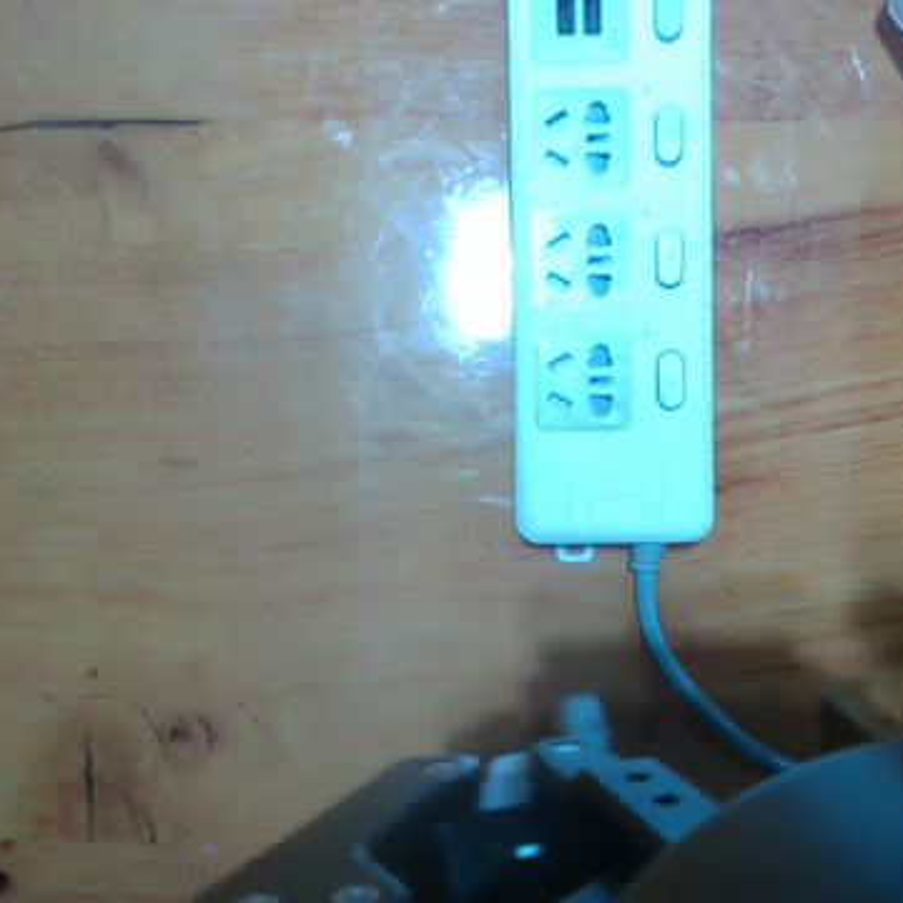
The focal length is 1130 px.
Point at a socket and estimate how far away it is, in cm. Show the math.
Position in the image: (580, 242)
Endpoints: (580, 216), (580, 307)
Apparent size = 307 − 216 = 91 px
Physical size ≈ 3.1 cm
Distance from the camera = focal length × physical size ÷ apparent size = 1130 × 3.1 ÷ 91 = 38.5 cm
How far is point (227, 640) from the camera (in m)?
0.431
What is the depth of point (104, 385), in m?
0.429
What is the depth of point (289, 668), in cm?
43.1
